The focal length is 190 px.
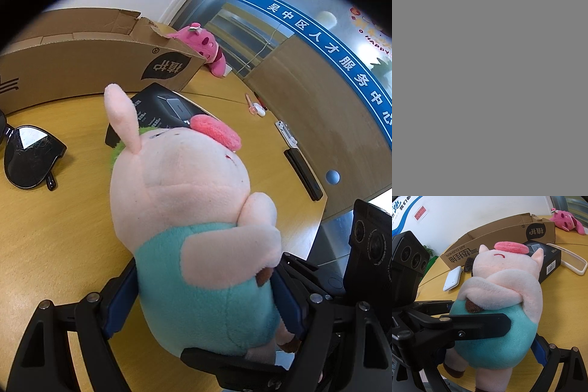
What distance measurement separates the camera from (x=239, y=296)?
6.8 centimetres

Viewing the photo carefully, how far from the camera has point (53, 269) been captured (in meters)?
0.102

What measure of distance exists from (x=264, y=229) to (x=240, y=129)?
337mm

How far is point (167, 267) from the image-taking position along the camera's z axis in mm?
77

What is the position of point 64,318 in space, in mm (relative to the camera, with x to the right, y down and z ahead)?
(-58, 52, 53)

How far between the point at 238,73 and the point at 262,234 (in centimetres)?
80.7

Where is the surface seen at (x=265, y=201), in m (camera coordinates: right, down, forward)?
(0.034, 0.002, 0.089)

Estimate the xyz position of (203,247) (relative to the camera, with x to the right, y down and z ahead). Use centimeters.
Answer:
(0.3, 2.1, 7.4)

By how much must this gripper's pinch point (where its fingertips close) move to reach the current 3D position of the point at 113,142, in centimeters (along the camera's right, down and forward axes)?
(-8.9, -10.1, 4.7)

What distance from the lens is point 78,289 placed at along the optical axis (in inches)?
4.17

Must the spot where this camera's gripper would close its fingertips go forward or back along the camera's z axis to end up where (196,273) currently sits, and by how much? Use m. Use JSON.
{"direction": "back", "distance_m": 0.056}

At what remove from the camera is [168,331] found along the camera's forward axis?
0.246ft

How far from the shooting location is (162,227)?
0.080 metres

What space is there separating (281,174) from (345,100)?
0.431 meters

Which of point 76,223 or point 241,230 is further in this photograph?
point 76,223

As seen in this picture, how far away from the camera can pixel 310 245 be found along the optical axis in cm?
31.6

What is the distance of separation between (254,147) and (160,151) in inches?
12.43

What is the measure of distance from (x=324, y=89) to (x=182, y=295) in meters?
0.725

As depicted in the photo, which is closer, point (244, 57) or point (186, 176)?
point (186, 176)

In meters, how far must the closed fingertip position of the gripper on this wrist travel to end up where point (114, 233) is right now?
0.076

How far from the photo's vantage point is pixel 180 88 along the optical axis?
30.1 centimetres

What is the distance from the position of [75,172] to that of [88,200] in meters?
0.031

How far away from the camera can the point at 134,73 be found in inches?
8.21

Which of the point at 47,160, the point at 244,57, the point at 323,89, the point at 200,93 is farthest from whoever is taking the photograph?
the point at 244,57

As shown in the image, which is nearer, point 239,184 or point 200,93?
point 239,184

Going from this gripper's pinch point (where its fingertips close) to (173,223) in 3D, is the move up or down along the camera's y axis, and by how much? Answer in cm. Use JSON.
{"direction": "up", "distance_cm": 3.3}

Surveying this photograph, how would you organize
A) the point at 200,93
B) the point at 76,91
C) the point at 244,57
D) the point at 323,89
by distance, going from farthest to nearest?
the point at 244,57
the point at 323,89
the point at 200,93
the point at 76,91
